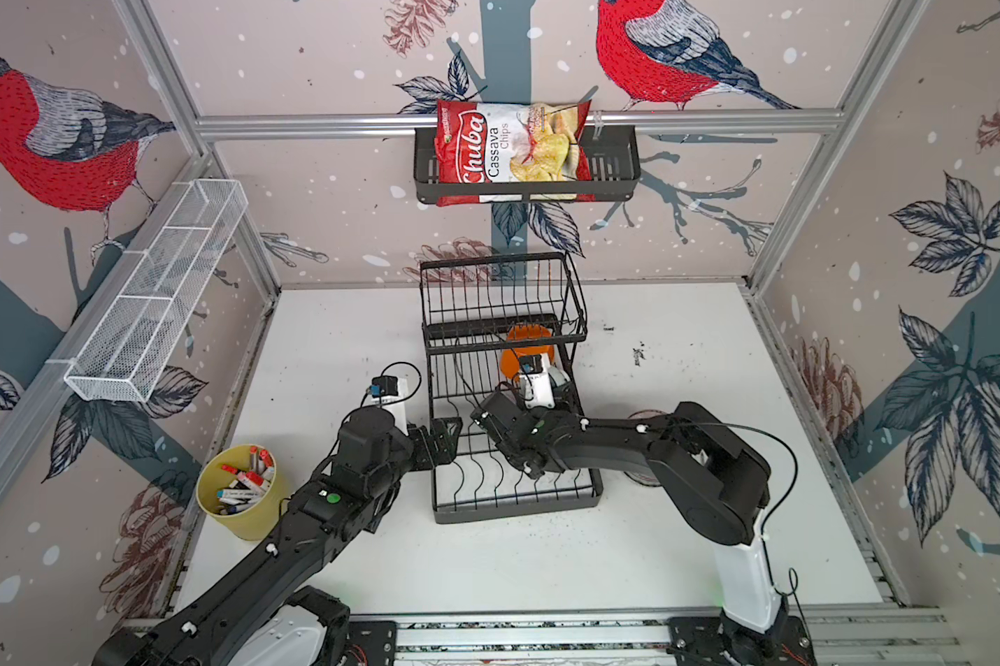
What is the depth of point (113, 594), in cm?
75.6
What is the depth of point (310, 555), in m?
0.542
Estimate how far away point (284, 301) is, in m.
1.229
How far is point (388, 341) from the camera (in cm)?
114.7
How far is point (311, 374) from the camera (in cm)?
107.6
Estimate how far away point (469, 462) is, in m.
0.921
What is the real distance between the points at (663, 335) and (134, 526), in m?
1.057
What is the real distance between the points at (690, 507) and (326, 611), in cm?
47.1
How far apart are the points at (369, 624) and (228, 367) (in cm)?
65.9
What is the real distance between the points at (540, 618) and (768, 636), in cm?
31.6
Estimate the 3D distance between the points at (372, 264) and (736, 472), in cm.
93.4
